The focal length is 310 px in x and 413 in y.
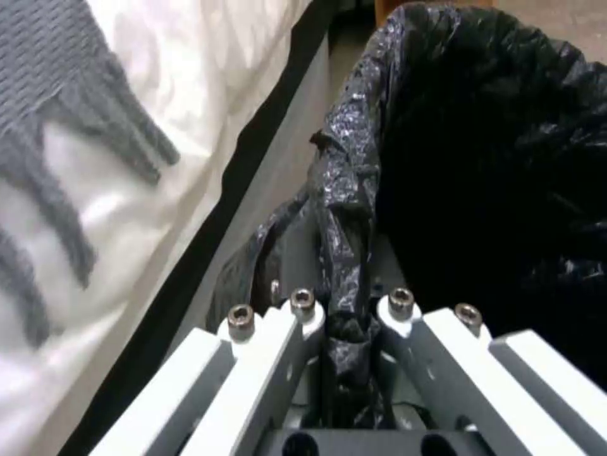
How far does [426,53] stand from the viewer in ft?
0.482

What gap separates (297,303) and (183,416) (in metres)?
0.037

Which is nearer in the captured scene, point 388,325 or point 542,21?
point 388,325

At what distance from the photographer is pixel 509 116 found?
0.549 feet

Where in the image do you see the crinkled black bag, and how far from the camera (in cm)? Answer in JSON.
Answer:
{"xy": [344, 190], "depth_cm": 10.6}

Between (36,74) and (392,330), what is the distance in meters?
0.280

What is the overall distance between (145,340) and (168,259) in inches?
3.25

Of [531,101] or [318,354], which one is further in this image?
[531,101]

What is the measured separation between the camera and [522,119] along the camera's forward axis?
16.7 cm

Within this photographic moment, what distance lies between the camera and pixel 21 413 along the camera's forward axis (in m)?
0.211

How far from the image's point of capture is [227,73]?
1.370ft

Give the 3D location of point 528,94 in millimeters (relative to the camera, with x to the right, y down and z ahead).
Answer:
(119, -53, 161)

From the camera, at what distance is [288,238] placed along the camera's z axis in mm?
114

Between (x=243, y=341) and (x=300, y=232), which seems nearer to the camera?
(x=243, y=341)

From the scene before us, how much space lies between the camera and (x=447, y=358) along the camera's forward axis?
72 millimetres

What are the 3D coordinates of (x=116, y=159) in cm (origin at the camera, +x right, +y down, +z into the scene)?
(-16.5, -4.6, 27.5)

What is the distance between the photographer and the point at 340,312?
9.1 centimetres

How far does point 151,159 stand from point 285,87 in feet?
1.493
